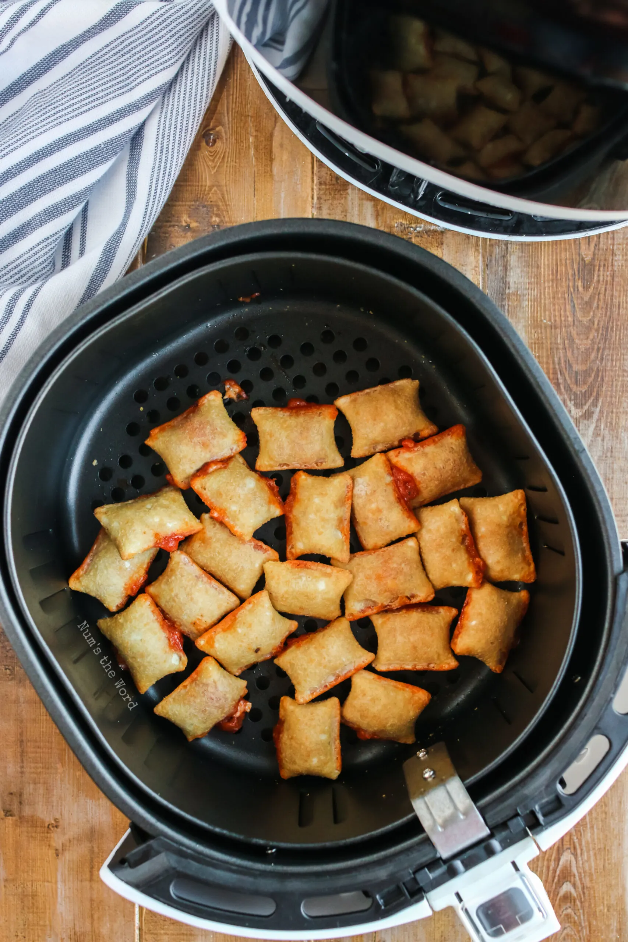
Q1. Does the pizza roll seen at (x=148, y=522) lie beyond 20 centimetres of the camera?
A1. yep

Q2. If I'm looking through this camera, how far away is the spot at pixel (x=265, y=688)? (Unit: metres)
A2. Around 0.45 metres.

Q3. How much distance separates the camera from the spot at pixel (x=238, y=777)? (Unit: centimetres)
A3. 44 centimetres, roughly.

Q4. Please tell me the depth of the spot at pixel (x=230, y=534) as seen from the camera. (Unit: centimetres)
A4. The depth is 44 centimetres.

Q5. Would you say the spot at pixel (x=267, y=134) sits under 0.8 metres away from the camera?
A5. yep

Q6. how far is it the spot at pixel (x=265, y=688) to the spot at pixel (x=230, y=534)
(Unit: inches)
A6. Estimated: 3 inches.

